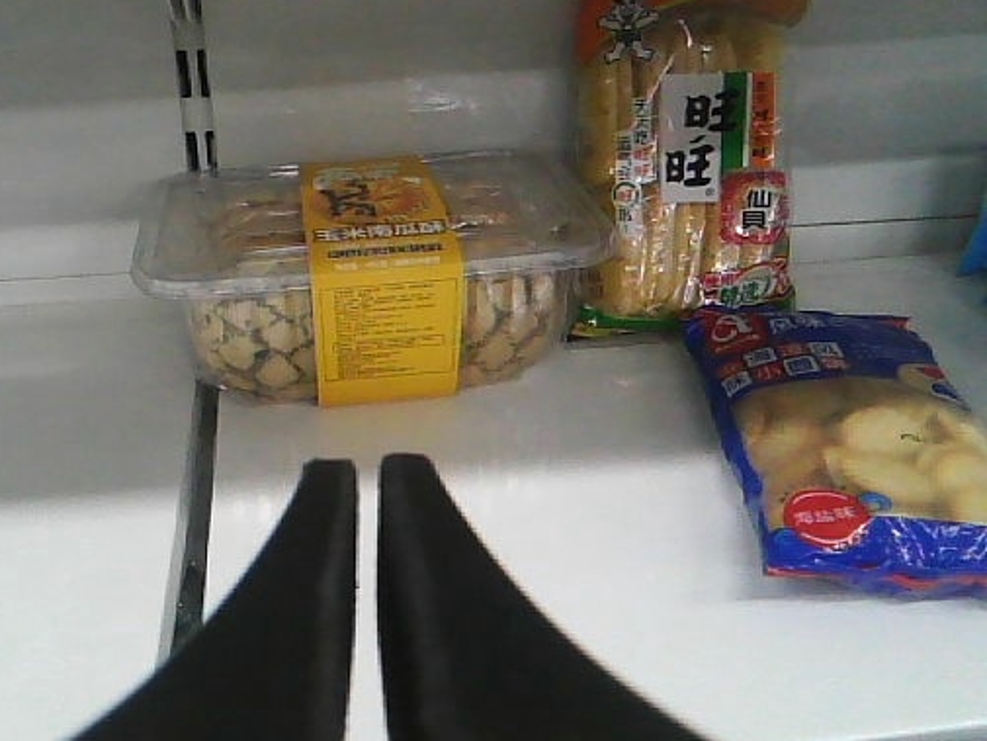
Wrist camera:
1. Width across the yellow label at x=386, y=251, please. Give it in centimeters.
7.2
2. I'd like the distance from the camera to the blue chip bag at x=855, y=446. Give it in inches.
15.9
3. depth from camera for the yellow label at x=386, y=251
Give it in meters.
0.461
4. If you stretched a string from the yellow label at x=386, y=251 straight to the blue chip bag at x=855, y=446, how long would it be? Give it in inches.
8.6
